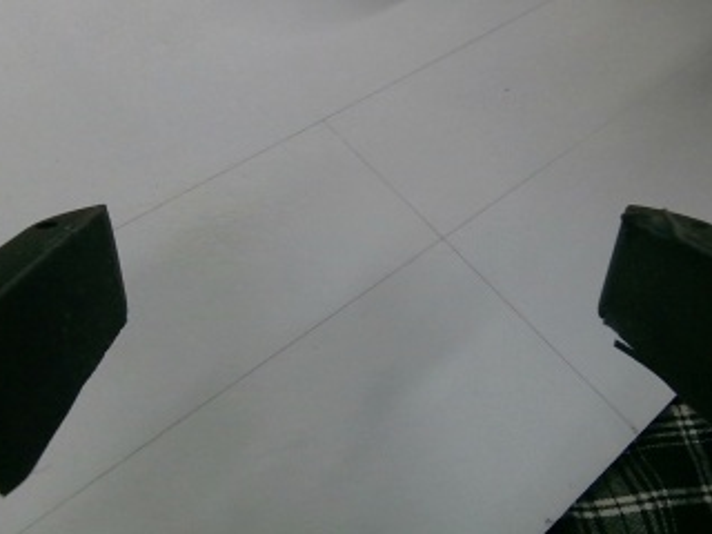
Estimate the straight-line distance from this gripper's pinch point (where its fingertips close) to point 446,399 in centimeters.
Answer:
10.5

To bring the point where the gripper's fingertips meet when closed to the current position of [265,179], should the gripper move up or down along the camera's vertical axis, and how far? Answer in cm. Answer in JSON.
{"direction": "up", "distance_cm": 3.9}

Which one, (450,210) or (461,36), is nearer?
(450,210)

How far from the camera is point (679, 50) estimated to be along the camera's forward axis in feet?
0.994

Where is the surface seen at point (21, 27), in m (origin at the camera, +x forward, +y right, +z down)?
(0.279, -0.202, -0.144)

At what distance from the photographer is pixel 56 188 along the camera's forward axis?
0.225 meters

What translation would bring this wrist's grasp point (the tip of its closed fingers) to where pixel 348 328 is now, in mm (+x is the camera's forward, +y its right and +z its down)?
(93, -3, 30)

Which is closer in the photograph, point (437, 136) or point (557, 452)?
point (557, 452)

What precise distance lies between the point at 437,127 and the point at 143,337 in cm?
17.8

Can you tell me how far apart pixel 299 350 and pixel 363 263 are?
0.049 metres

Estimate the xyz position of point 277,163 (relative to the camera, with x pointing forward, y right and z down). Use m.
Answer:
(0.241, -0.040, -0.052)

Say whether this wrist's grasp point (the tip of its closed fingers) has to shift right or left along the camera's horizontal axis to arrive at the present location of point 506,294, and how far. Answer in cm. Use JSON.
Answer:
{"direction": "right", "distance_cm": 6.6}

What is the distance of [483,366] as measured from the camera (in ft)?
0.647

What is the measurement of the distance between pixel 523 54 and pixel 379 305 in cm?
19.0

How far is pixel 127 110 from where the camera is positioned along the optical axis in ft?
0.827

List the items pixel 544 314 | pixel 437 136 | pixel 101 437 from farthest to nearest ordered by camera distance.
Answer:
pixel 437 136 → pixel 544 314 → pixel 101 437

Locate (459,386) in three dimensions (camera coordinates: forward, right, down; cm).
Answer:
(19.2, 4.0, 4.7)

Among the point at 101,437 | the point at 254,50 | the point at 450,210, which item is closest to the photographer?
the point at 101,437

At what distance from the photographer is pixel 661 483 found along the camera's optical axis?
181 mm

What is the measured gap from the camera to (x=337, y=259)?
21.6 cm

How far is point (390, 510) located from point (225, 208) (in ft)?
0.481

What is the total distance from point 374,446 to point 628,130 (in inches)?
8.54

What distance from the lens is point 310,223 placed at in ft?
0.736

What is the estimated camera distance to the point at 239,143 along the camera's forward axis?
24.6 cm

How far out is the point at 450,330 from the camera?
8.02 inches

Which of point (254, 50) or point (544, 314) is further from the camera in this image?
point (254, 50)
